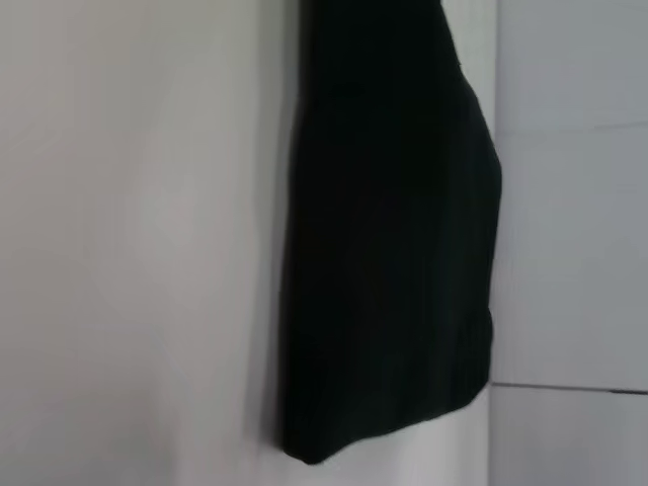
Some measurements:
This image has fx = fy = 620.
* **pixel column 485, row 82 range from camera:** 89.0cm
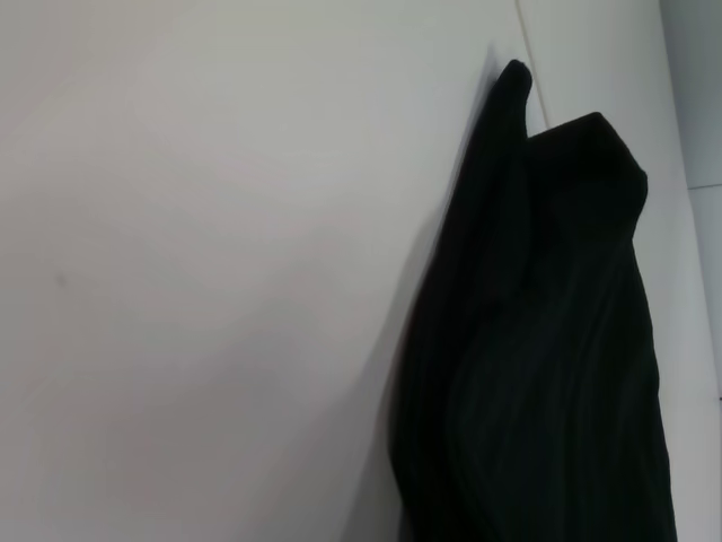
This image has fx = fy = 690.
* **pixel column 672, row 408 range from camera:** 63.0cm
